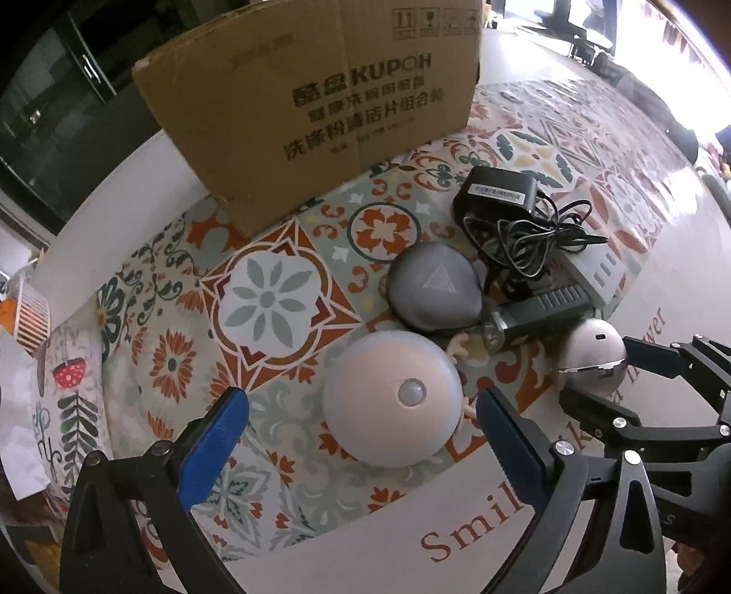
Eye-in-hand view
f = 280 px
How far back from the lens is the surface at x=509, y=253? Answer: 12.4 centimetres
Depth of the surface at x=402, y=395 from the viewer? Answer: 12.1 centimetres
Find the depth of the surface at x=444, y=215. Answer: 18.9 centimetres
